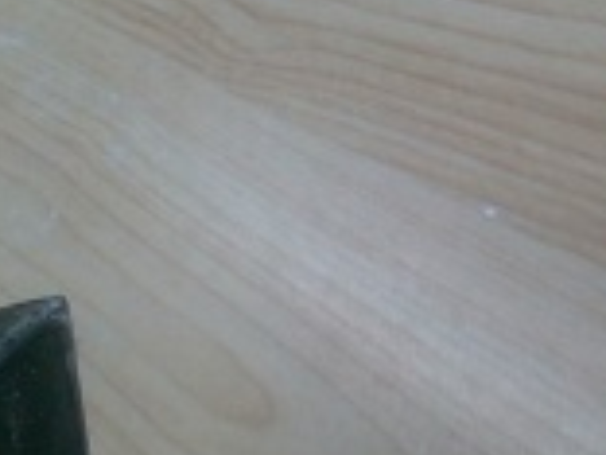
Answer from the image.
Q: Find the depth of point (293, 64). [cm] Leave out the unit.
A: 17.1
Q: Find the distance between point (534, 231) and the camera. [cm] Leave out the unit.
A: 13.4
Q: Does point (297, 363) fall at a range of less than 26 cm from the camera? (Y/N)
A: Y
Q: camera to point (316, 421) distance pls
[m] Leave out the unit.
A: 0.126
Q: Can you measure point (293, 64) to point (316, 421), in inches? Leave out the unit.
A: 3.0
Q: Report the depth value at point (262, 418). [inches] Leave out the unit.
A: 5.1
